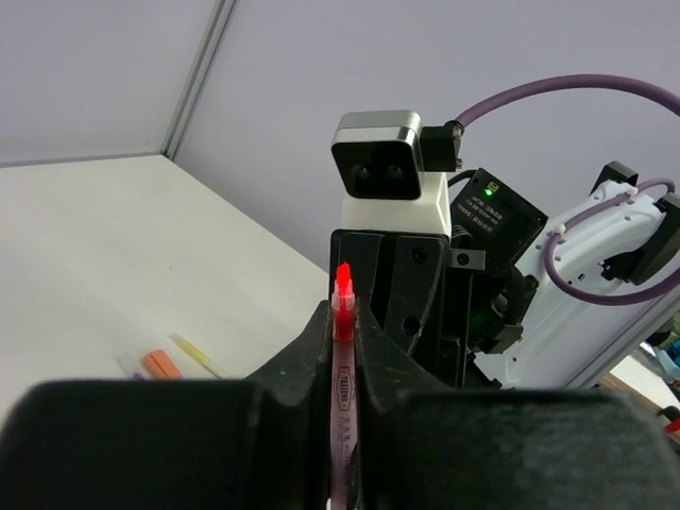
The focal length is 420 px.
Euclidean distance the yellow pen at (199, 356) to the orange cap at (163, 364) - 5.9 cm
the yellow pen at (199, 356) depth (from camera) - 51.7 cm
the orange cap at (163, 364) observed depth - 46.2 cm
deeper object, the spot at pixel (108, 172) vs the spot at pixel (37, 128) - The spot at pixel (108, 172)
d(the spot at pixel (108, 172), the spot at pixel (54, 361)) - 44.3 cm
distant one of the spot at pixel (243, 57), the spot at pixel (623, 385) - The spot at pixel (623, 385)
